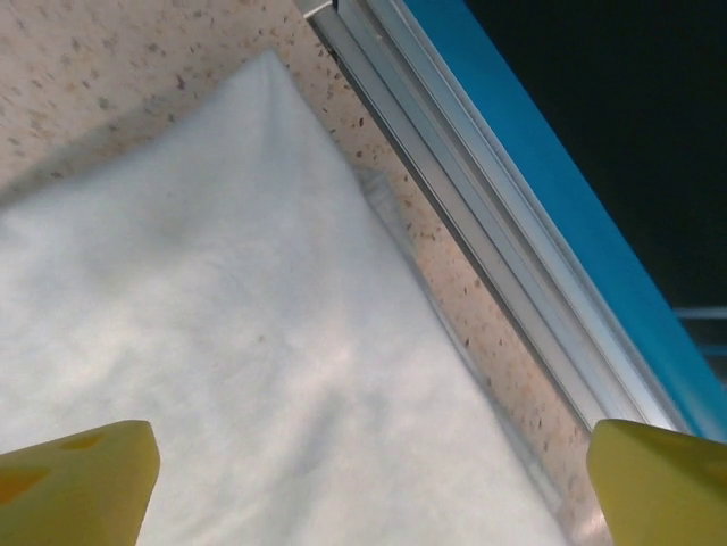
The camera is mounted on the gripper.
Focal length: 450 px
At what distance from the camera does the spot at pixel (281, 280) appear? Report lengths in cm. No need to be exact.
16cm
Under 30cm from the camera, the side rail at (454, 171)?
yes
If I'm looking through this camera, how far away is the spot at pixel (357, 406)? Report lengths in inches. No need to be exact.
6in
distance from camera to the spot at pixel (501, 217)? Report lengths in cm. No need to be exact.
18cm
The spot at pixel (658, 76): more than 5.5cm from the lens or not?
yes
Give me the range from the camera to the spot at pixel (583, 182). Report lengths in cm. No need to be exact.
18cm
